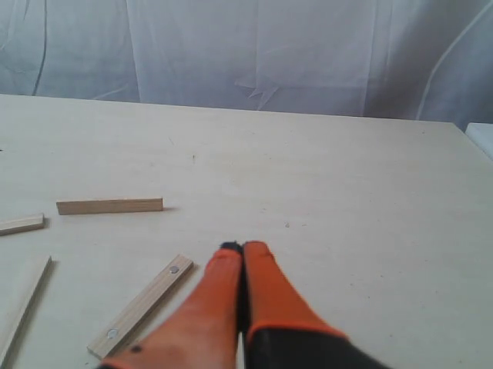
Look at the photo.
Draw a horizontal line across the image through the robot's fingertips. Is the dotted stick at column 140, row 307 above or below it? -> below
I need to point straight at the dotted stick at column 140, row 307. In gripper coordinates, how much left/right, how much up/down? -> left 8 centimetres, down 15 centimetres
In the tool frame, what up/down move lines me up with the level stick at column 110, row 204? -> down 11 centimetres
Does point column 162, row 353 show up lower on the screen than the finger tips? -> yes
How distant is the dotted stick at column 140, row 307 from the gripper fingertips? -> approx. 23 centimetres
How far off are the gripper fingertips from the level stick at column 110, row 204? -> approx. 33 centimetres
